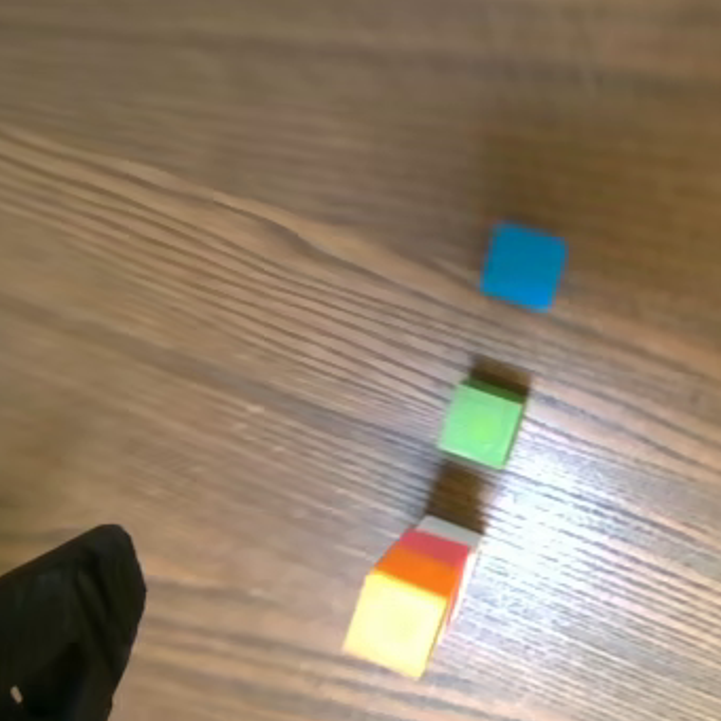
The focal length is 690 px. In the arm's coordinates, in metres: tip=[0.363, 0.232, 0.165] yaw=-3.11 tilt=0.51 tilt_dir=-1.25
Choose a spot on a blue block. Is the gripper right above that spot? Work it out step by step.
Blue block: at (525, 259)
Going straight down, the gripper lands at: (540, 426)
Gap right in the picture ≈ -0.005 m
Gap up in the picture ≈ 0.064 m
Picture right, in the arm's axes = (cos(yaw), sin(yaw)) = (cos(-3.11), sin(-3.11)) = (-1.000, -0.032)
Picture up, in the arm's axes = (-sin(yaw), cos(yaw)) = (0.032, -1.000)
Move = gap right * picture right + gap up * picture up = -0.005 * (-1.000, -0.032) + 0.064 * (0.032, -1.000) = (0.007, -0.064) m
New position = tip + move = (0.363, 0.232) + (0.007, -0.064) = (0.370, 0.168) m
Length of the move = sqrt(0.007^2 + (-0.064)^2) = 0.064 m
Lined up (within 0.02 m)? 0.064 >= 0.02, so no
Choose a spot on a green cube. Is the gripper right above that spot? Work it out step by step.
Green cube: at (483, 419)
Going straight down, the gripper lands at: (540, 426)
Gap right in the picture ≈ -0.019 m
Gap up in the picture ≈ 0.005 m
Picture right, in the arm's axes = (cos(yaw), sin(yaw)) = (cos(-3.11), sin(-3.11)) = (-1.000, -0.032)
Picture up, in the arm's axes = (-sin(yaw), cos(yaw)) = (0.032, -1.000)
Move = gap right * picture right + gap up * picture up = -0.019 * (-1.000, -0.032) + 0.005 * (0.032, -1.000) = (0.019, -0.004) m
New position = tip + move = (0.363, 0.232) + (0.019, -0.004) = (0.382, 0.228) m
Length of the move = sqrt(0.019^2 + (-0.004)^2) = 0.019 m
Lined up (within 0.02 m)? 0.019 < 0.02, so yes
